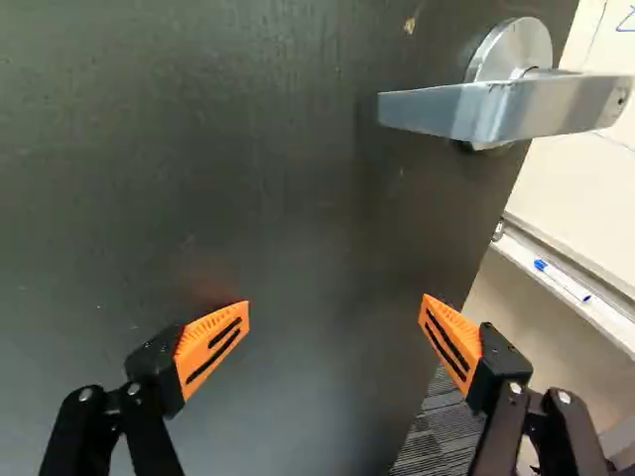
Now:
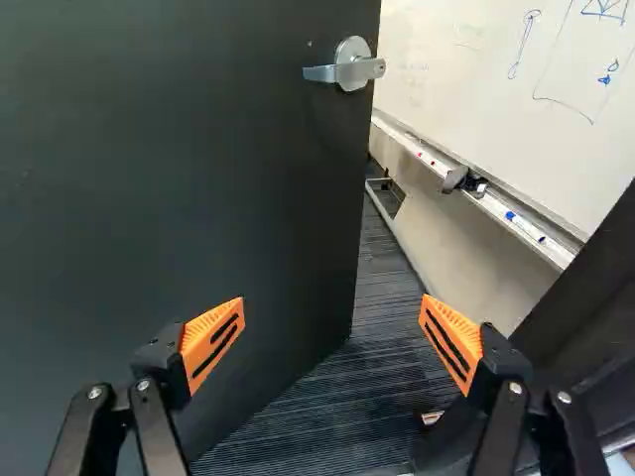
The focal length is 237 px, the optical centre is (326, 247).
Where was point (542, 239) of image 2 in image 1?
[587, 298]
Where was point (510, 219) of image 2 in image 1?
[540, 269]
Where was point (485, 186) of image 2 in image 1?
[503, 226]
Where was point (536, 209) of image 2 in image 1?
[575, 260]
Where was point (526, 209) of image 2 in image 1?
[562, 260]
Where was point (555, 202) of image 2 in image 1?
[598, 252]
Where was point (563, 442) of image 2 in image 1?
on the gripper
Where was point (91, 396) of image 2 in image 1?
on the gripper
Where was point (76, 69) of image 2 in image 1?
out of view
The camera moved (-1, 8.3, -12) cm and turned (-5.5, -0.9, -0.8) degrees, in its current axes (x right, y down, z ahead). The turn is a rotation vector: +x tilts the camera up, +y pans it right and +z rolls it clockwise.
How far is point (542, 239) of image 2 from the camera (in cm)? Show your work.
Match in image 1: (587, 298)
Lens distortion: too large to triangulate
Estimated depth ≈ 55.5 cm
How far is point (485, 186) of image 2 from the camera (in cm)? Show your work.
Match in image 1: (503, 226)
Lens distortion: small
Without the rotation = (503, 226) rotated by (5.5, 0.9, 0.8) degrees = (512, 205)
Shift in x = 512 - 485 = 27 px
Pixels from centre = 512 - 326 = 186 px
Depth = (focal length · move right - pixels from centre · move ahead) / shift = (237 · (-1) - 186 · (-12)) / 27 = (-237 - (-2232)) / 27 = 1995 / 27 = 73.9 cm
